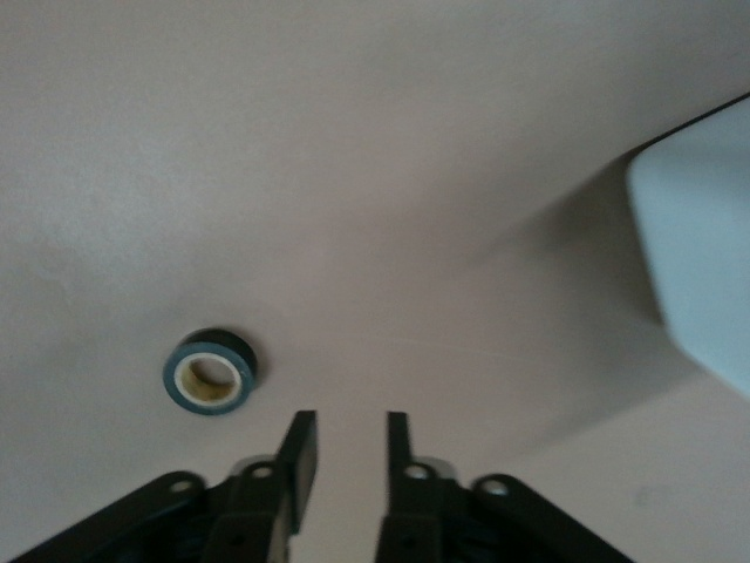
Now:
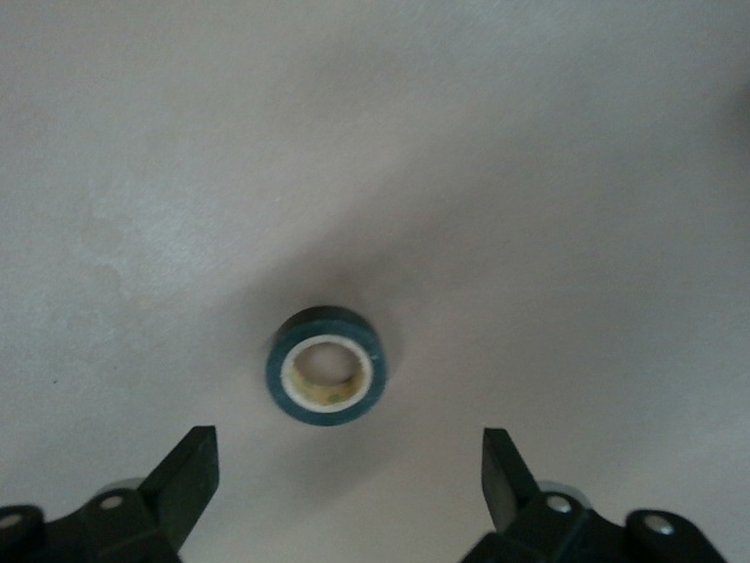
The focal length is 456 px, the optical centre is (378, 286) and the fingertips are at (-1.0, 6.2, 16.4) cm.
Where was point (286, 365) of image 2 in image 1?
[178, 369]
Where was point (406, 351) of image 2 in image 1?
[271, 371]
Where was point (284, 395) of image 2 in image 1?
[175, 390]
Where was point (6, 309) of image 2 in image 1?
out of view
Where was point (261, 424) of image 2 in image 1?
[162, 405]
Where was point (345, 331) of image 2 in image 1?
[224, 353]
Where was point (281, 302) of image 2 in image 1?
[185, 321]
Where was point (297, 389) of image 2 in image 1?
[185, 387]
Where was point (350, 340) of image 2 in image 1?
[227, 359]
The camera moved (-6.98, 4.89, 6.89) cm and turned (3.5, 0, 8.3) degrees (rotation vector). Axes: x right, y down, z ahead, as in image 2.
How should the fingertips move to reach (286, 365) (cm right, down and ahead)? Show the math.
Same point in image 1: (178, 369)
Lens distortion: small
Without the rotation = (178, 369) rotated by (-3.5, 0, -8.3) degrees = (191, 427)
Shift in x = 191 − 286 = -95 px
Pixels from centre = 191 − 378 = -187 px
Depth = (focal length × move right − pixels from centre × move ahead) / shift = (456 × (-6.98) − (-187) × 6.89) / (-95) = (-3182.88 − (-1288.43)) / (-95) = -1894.45 / (-95) = 19.9 cm
Right of the camera = (x − centre x) × depth / focal length = (286 − 378) × 19.9 / 456 = -4.0 cm
Down from the camera = (y − centre y) × depth / focal length = (365 − 286) × 19.9 / 456 = 3.4 cm
From the fingertips = (right, down, depth) − fingertips = (-4.0, 3.4, 19.9) − (-1.0, 6.2, 16.4) = (-3.0, -2.8, 3.5) cm
Would the fingertips close on that exact spot? no
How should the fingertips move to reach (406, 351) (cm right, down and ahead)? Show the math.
Same point in image 1: (271, 371)
Lens distortion: small
Without the rotation = (271, 371) rotated by (-3.5, 0, -8.3) degrees = (285, 415)
Shift in x = 285 − 406 = -121 px
Pixels from centre = 285 − 378 = -93 px
Depth = (focal length × move right − pixels from centre × move ahead) / shift = (456 × (-6.98) − (-93) × 6.89) / (-121) = (-3182.88 − (-640.77)) / (-121) = -2542.11 / (-121) = 21.0 cm
Right of the camera = (x − centre x) × depth / focal length = (406 − 378) × 21.0 / 456 = 1.3 cm
Down from the camera = (y − centre y) × depth / focal length = (351 − 286) × 21.0 / 456 = 3.0 cm
From the fingertips = (right, down, depth) − fingertips = (1.3, 3.0, 21.0) − (-1.0, 6.2, 16.4) = (2.3, -3.2, 4.6) cm
Would the fingertips close on that exact spot? no
